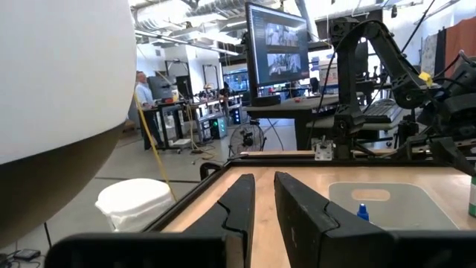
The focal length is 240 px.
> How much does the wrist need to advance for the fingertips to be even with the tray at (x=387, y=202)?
22.3 centimeters
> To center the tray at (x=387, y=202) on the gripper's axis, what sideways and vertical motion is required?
Right: 22.1 centimeters, down: 17.2 centimeters
